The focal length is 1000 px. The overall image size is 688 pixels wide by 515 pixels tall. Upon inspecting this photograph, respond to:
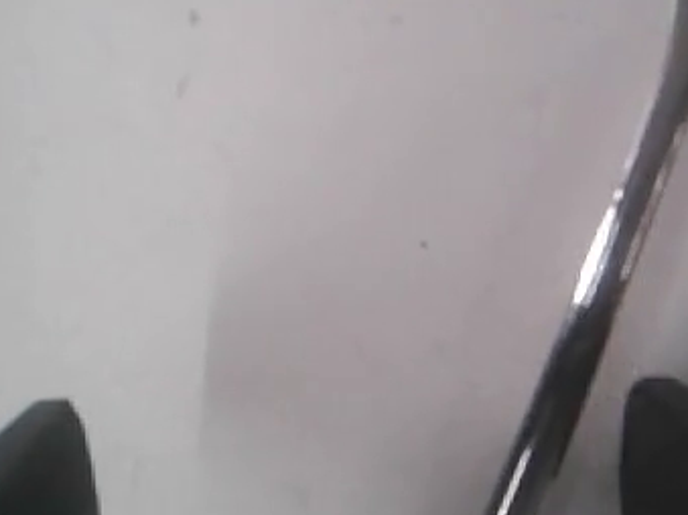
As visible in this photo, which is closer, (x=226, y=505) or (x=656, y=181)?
(x=656, y=181)

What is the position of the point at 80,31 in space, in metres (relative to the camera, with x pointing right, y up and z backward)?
(-0.036, 0.030, -0.135)

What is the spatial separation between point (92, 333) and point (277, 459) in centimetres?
3.2

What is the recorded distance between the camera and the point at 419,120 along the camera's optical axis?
0.125m

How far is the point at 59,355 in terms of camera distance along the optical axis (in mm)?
143

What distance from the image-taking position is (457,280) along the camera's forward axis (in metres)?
0.127

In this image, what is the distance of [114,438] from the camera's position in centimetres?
14.4

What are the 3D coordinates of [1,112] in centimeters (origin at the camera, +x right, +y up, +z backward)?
(-4.8, 2.0, -14.0)

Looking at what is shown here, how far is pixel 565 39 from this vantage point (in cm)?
11.9

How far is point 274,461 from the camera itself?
138mm

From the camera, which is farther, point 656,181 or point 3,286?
point 3,286

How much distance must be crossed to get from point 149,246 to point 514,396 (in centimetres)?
5.3

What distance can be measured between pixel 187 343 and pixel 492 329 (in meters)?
0.042

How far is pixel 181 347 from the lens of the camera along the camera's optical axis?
138 millimetres

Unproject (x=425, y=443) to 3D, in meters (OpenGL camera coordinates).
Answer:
(0.011, -0.024, -0.132)

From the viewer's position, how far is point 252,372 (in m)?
0.136

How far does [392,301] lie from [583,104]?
34 millimetres

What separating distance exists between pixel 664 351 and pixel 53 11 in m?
0.091

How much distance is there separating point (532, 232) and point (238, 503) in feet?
0.184

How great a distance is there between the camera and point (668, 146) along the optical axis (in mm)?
118
